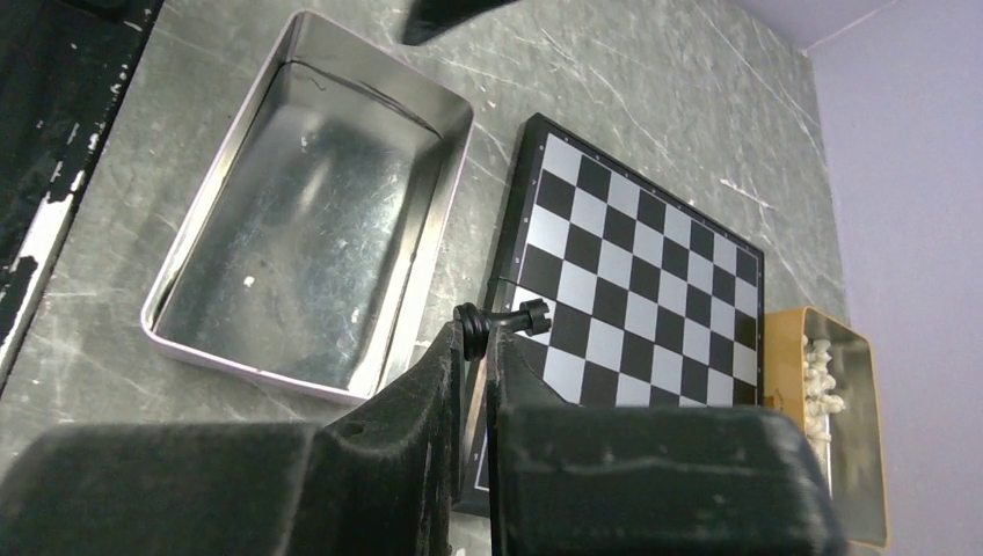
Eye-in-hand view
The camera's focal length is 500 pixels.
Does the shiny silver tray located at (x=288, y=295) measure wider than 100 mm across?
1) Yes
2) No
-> 1
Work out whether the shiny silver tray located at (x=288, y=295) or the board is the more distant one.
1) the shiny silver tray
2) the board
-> 2
